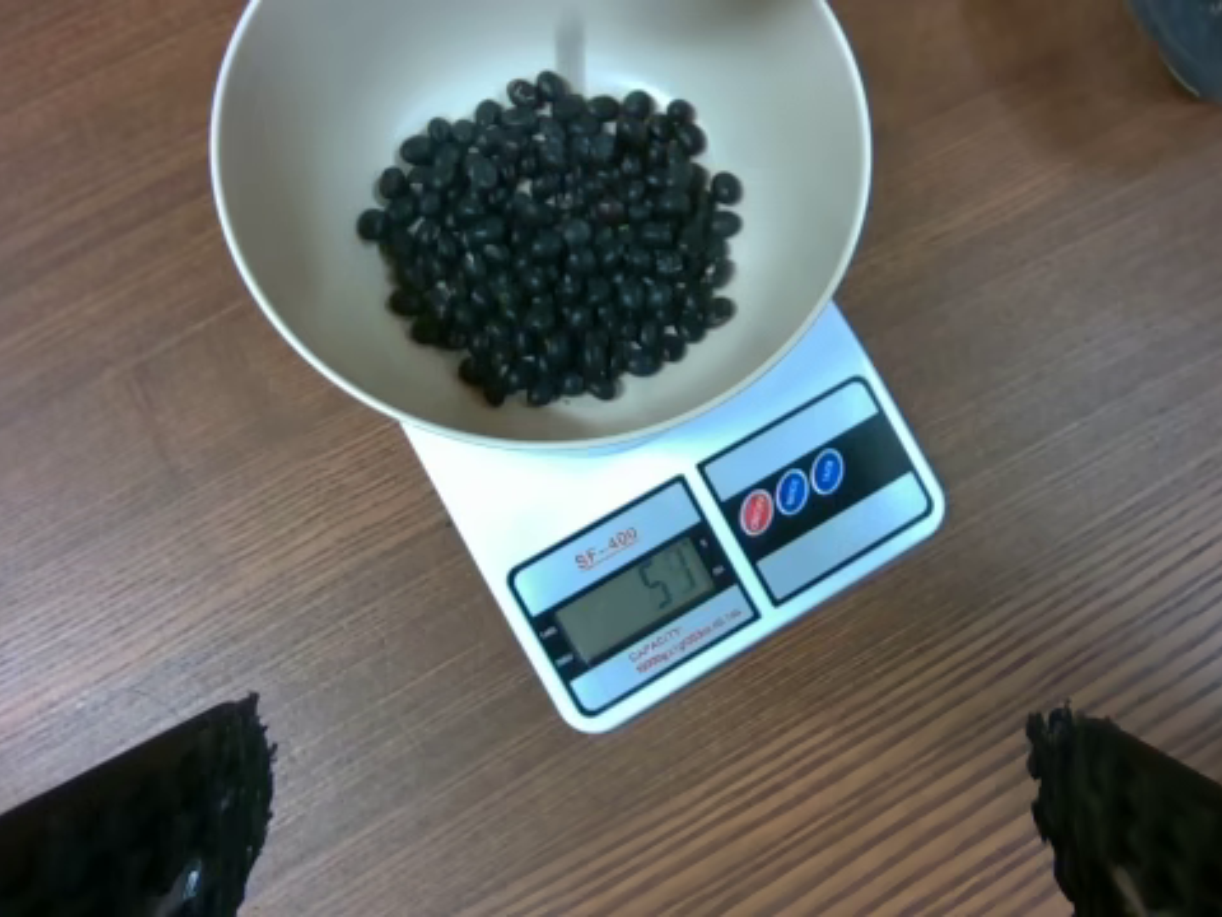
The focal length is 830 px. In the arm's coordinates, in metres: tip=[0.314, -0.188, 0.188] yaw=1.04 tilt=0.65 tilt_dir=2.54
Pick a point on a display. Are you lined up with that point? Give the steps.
Display: at (665, 582)
Where the gripper would land, going straight down: (639, 665)
Offset right in the image ~ 0.008 m
Offset up in the image ~ 0.027 m
Image right, in the arm's axes = (cos(yaw), sin(yaw)) = (cos(1.04), sin(1.04)) = (0.506, 0.862)
Image up, in the arm's axes = (-sin(yaw), cos(yaw)) = (-0.862, 0.506)
Move = offset right * image right + offset up * image up = 0.008 * (0.506, 0.862) + 0.027 * (-0.862, 0.506) = (-0.019, 0.021) m
New position = tip + move = (0.314, -0.188) + (-0.019, 0.021) = (0.295, -0.167) m
Length of the move = sqrt((-0.019)**2 + 0.021**2) = 0.028 m
Lined up (within 0.02 m)? 0.028 >= 0.02, so no
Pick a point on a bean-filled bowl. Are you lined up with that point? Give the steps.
Bean-filled bowl: at (525, 329)
Where the gripper would land, going straight down: (639, 665)
Offset right in the image ~ -0.038 m
Offset up in the image ~ 0.104 m
Image right, in the arm's axes = (cos(yaw), sin(yaw)) = (cos(1.04), sin(1.04)) = (0.506, 0.862)
Image up, in the arm's axes = (-sin(yaw), cos(yaw)) = (-0.862, 0.506)
Move = offset right * image right + offset up * image up = -0.038 * (0.506, 0.862) + 0.104 * (-0.862, 0.506) = (-0.109, 0.020) m
New position = tip + move = (0.314, -0.188) + (-0.109, 0.020) = (0.205, -0.168) m
Length of the move = sqrt((-0.109)**2 + 0.020**2) = 0.111 m
Lined up (within 0.02 m)? 0.111 >= 0.02, so no
